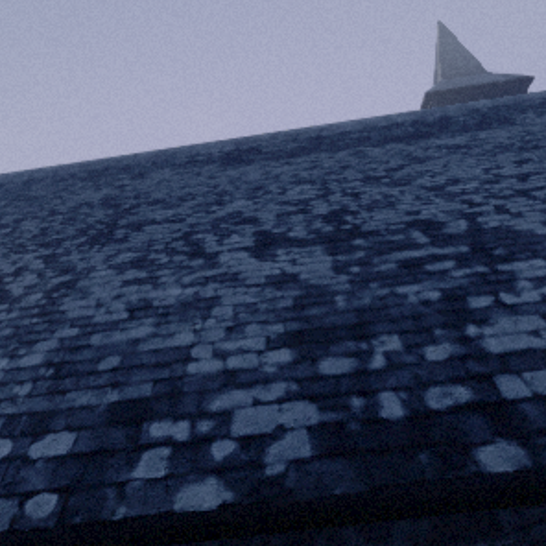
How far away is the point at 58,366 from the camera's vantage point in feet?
19.2

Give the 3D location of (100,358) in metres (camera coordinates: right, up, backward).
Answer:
(-1.69, -0.80, -5.86)

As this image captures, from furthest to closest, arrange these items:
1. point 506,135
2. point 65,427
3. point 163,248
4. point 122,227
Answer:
point 506,135 > point 122,227 > point 163,248 > point 65,427

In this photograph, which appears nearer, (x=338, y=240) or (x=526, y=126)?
(x=338, y=240)

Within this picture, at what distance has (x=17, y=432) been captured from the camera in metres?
5.12

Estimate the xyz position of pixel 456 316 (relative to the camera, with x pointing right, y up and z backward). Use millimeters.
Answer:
(1684, -364, -5593)

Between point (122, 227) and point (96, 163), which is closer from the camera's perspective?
point (122, 227)

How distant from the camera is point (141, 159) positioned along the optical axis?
1203cm

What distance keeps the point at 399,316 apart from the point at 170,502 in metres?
2.67

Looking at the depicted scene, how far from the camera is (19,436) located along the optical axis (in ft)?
16.7

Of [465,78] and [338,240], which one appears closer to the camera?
[338,240]

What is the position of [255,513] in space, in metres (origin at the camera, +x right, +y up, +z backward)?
(-0.12, -1.54, -4.10)

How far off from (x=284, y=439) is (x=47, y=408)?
2.20 meters

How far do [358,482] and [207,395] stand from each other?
60.9 inches

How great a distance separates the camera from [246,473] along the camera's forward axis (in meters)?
4.38

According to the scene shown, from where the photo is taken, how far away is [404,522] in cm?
422

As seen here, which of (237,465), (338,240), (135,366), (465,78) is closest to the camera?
(237,465)

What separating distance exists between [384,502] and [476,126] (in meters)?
8.98

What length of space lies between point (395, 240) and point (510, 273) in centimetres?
146

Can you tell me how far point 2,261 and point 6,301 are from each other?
1391mm

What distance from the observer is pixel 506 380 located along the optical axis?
480 centimetres

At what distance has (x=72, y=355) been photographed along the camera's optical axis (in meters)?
5.98

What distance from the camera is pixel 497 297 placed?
5765mm
